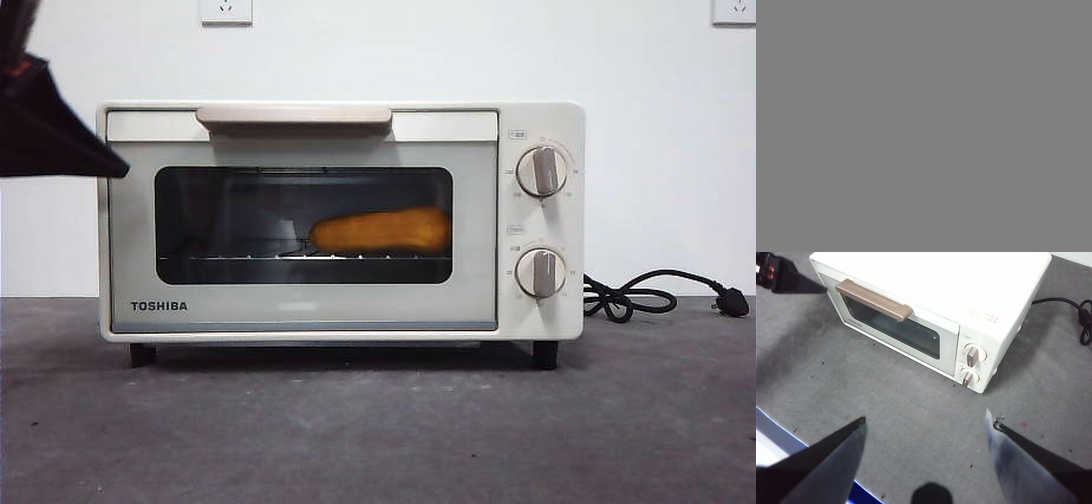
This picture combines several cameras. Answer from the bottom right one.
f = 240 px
Operator: Which is further off, the oven near x=966, y=299 or the spot at x=845, y=388?
Robot: the spot at x=845, y=388
Operator: How much larger is the depth of the spot at x=1077, y=458 than that of the spot at x=978, y=271? I need it in cm. A rough figure will do. Spell it out.
Robot: six centimetres
Operator: Measure the oven near x=966, y=299 to the spot at x=929, y=487, straight line. I need it in cm. A rough figure will do. Spell it out.
Robot: thirty-two centimetres
